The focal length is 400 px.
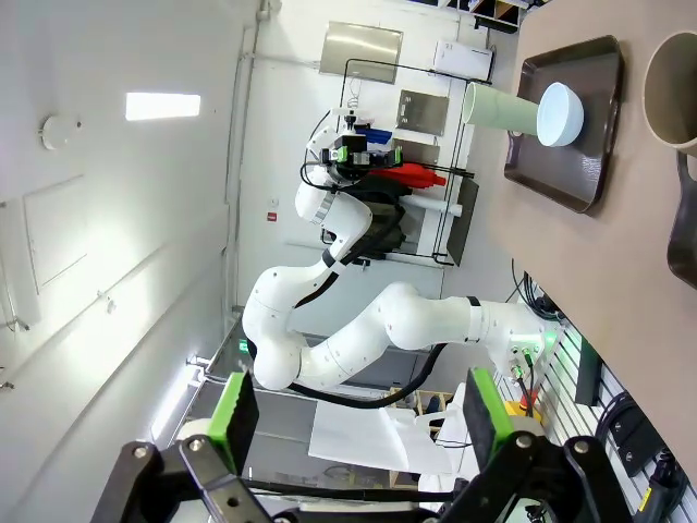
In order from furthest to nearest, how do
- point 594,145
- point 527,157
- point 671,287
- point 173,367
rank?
point 173,367, point 527,157, point 594,145, point 671,287

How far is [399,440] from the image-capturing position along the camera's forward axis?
3.478ft

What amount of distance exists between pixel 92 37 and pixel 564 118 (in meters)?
2.00

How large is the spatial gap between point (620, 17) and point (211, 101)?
3347 millimetres

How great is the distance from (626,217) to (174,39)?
110.07 inches

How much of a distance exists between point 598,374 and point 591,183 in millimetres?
361

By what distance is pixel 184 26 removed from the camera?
2.25 meters

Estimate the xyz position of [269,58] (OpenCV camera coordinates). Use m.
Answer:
(-0.926, -2.314, 3.839)

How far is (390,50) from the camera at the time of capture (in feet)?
12.31

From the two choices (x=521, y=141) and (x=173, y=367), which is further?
(x=173, y=367)

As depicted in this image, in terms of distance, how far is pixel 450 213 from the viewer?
4240mm

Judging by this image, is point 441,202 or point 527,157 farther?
point 441,202

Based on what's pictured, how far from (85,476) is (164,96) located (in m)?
2.49

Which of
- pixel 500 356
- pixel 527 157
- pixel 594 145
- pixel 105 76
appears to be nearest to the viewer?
pixel 594 145

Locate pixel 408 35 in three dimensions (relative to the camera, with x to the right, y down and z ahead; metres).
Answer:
(0.584, -2.492, 3.673)

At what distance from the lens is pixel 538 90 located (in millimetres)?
727

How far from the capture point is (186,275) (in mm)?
3237

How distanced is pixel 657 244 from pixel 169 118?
9.305 feet

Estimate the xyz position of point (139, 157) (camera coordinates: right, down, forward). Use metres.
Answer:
(-1.344, -0.705, 2.164)

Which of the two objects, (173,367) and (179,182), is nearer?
(179,182)

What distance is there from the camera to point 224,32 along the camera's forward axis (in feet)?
9.75

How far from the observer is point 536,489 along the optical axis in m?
0.08

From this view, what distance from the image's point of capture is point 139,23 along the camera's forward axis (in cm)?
171.4
